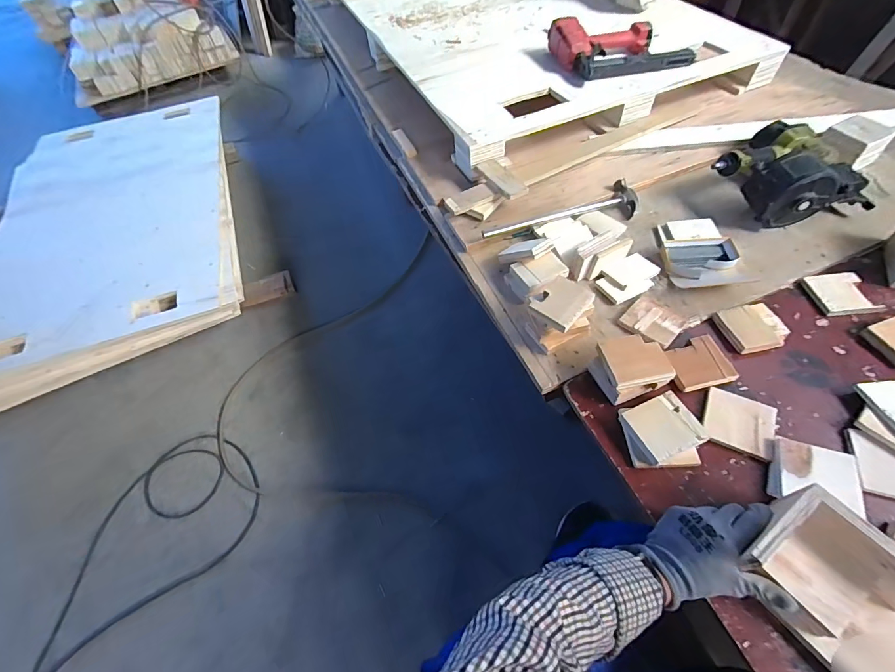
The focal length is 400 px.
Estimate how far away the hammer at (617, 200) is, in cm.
86.8
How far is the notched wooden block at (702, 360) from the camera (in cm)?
66.5
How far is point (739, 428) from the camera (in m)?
0.599
